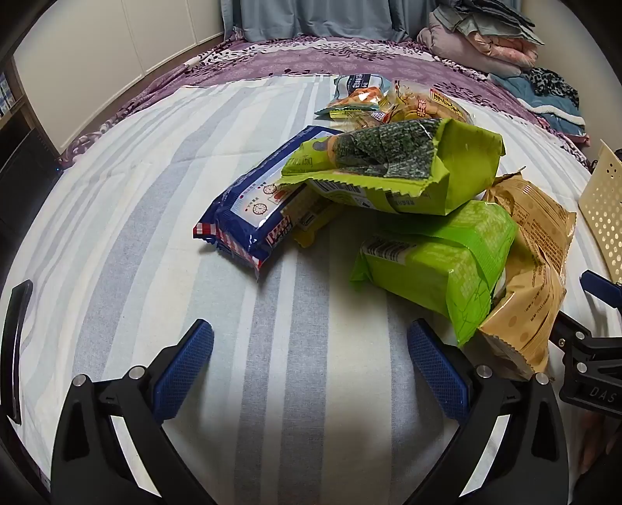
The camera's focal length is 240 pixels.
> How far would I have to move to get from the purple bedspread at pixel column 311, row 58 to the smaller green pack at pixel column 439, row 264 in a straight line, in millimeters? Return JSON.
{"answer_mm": 886}
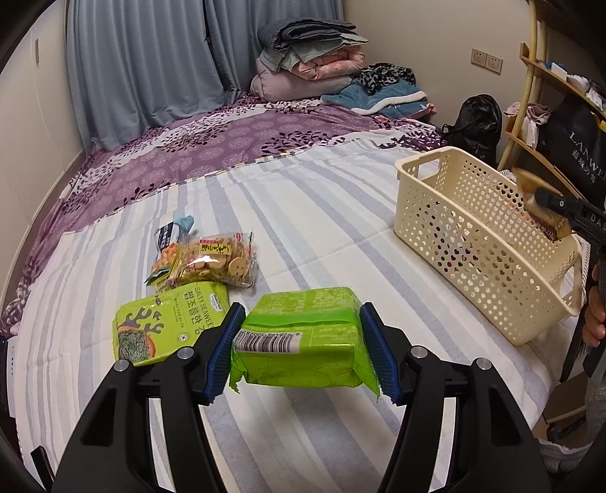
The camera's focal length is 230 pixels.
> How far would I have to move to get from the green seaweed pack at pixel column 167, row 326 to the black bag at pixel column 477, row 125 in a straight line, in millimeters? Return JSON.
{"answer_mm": 1100}
